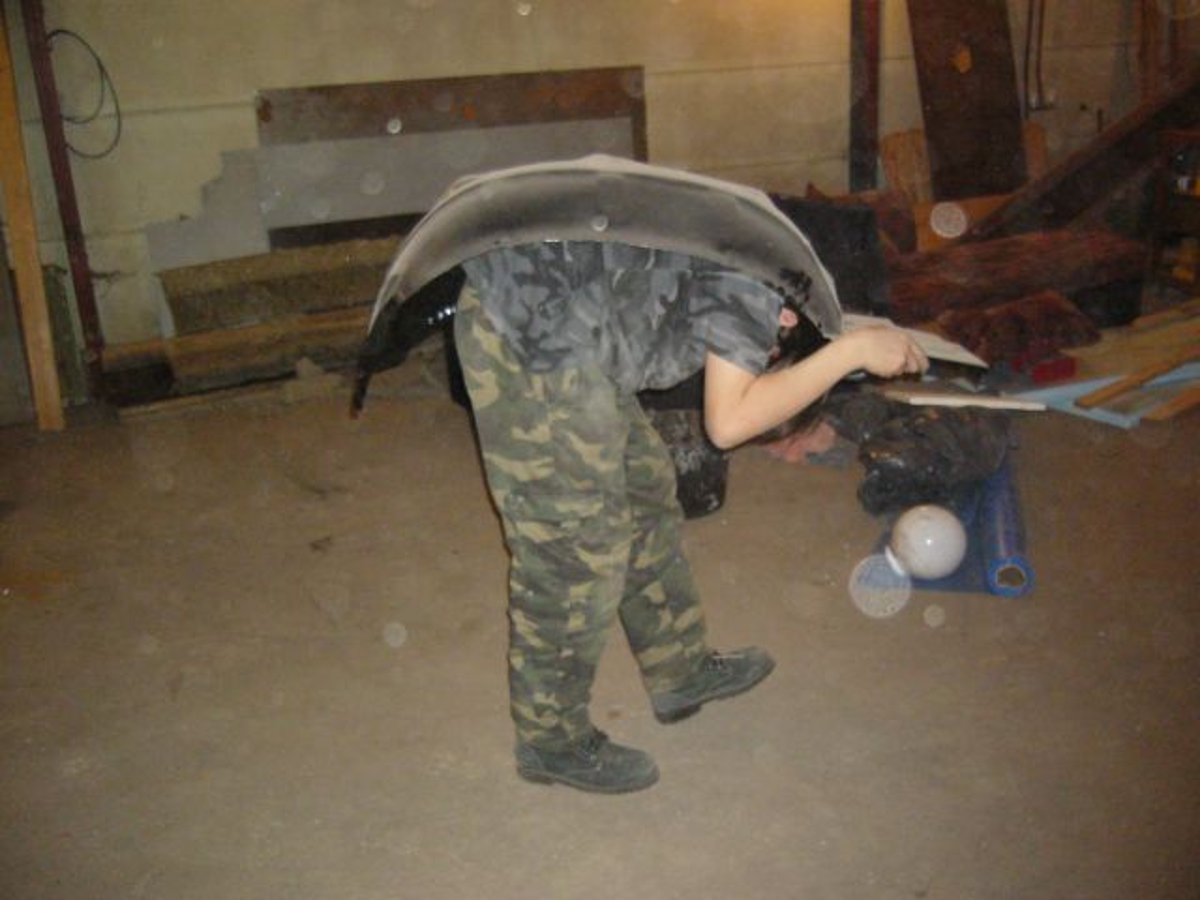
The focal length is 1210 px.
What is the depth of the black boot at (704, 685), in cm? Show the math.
Edges: (652, 706), (771, 655)
Actual size ≈ 28.7 cm
Size in the image = √((771 - 652)² + (706 - 655)²) = 129 px
Distance from the camera = focal length · actual size / size in the image = 1210 · 28.7 / 129 = 269.2 cm
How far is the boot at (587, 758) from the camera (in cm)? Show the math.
Edges: (515, 763), (657, 764)
Actual size ≈ 28.6 cm
Size in the image = √((657 - 515)² + (764 - 763)²) = 142 px
Distance from the camera = focal length · actual size / size in the image = 1210 · 28.6 / 142 = 243.7 cm
